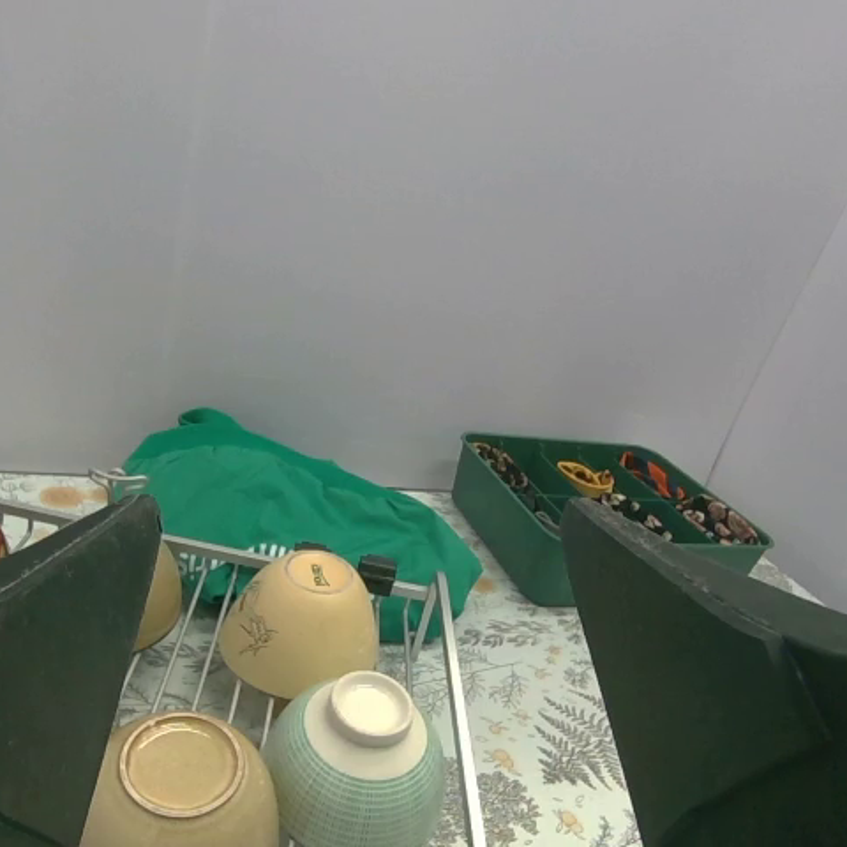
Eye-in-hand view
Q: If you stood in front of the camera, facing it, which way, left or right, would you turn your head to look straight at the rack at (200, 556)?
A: Right
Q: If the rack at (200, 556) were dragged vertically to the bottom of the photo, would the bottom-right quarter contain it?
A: No
